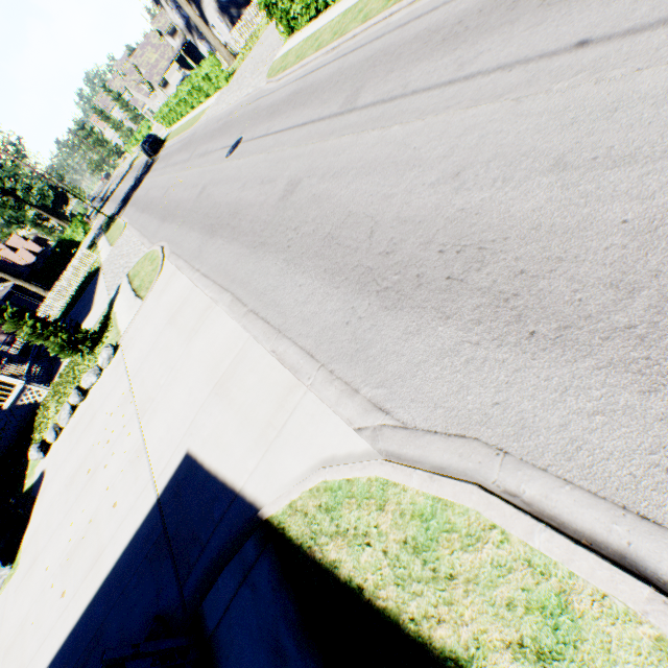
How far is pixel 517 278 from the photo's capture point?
3352 mm

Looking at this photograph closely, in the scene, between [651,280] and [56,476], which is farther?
[56,476]

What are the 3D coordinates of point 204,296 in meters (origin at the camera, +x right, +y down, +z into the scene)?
(-3.31, -0.94, 8.50)

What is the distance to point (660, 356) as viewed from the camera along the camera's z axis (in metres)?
2.41

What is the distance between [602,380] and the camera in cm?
256

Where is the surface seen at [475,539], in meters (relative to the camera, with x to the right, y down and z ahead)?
(1.07, 1.56, 2.53)

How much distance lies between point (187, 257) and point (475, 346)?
10.3 m

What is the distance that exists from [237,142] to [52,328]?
33.7ft

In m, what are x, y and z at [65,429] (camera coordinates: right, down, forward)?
(-9.06, 3.22, 11.26)

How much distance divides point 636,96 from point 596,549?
4.26 meters

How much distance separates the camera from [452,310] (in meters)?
3.66

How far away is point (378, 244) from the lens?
16.4 feet

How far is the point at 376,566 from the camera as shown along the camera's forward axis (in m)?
2.90

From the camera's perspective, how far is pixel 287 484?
4012 millimetres

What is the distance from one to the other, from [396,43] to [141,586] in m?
12.0

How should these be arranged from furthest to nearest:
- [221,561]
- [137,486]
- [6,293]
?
[6,293] > [137,486] > [221,561]

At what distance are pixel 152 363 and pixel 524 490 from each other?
8.70m

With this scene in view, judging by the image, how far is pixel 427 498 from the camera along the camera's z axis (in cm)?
288

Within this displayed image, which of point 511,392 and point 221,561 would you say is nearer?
point 511,392

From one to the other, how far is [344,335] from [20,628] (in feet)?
30.1

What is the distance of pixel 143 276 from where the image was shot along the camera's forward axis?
1365cm

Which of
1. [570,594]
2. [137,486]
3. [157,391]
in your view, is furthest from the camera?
[157,391]

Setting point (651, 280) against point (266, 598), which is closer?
point (651, 280)
